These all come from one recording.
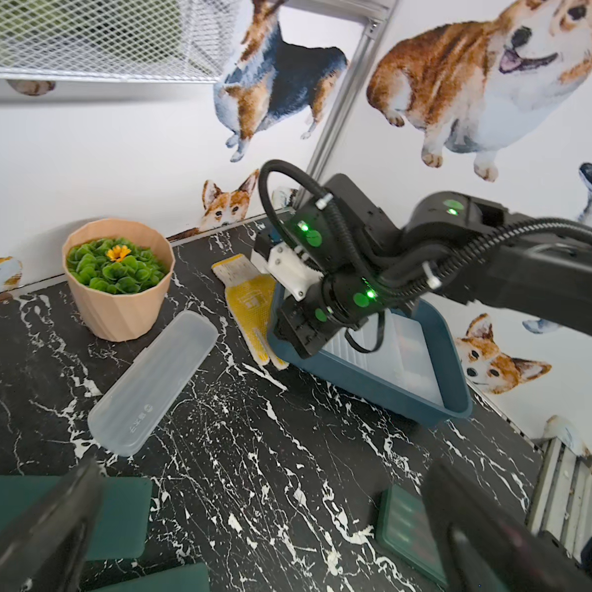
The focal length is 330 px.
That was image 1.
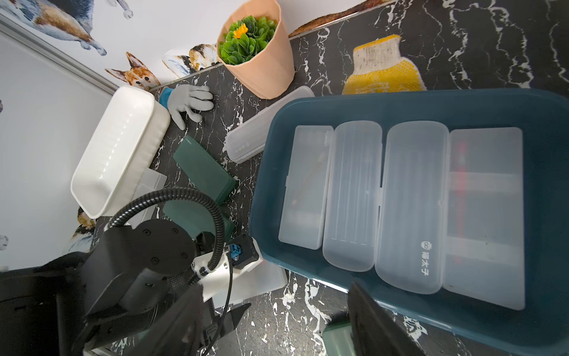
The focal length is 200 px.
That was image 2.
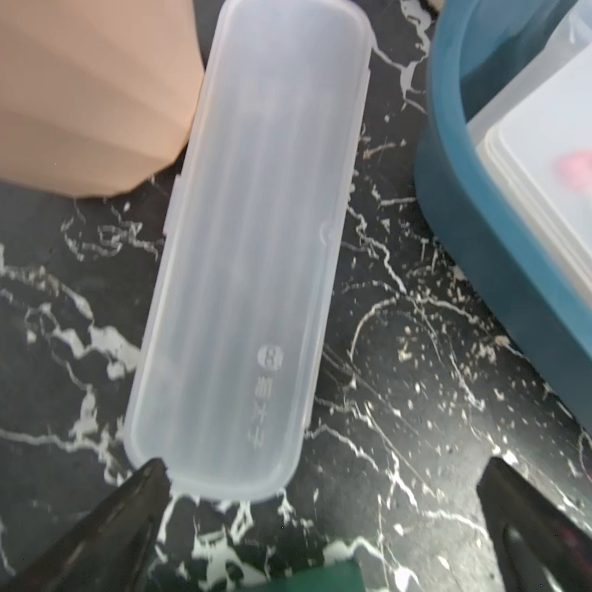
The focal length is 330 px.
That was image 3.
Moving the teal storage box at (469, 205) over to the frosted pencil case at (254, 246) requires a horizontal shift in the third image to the left.
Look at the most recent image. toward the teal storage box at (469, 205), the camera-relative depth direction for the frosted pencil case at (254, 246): closer
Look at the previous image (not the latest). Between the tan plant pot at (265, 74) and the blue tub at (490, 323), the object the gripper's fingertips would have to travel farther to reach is the tan plant pot.
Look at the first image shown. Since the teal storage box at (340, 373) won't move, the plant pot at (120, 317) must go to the right in the image to meet it.
